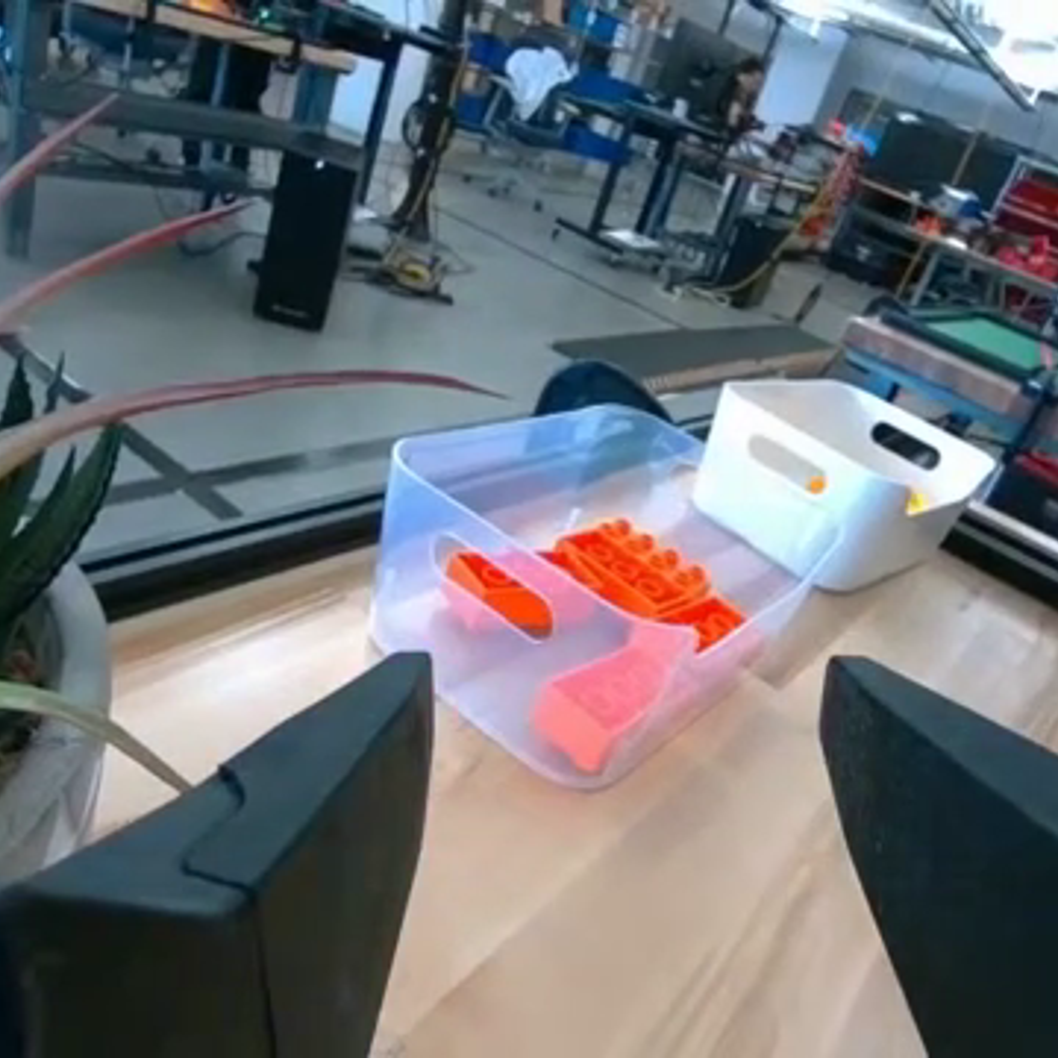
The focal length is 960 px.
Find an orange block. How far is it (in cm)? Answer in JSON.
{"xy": [595, 703], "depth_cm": 33.0}
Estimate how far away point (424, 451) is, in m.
0.37
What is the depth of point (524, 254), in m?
5.21
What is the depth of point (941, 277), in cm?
460.2
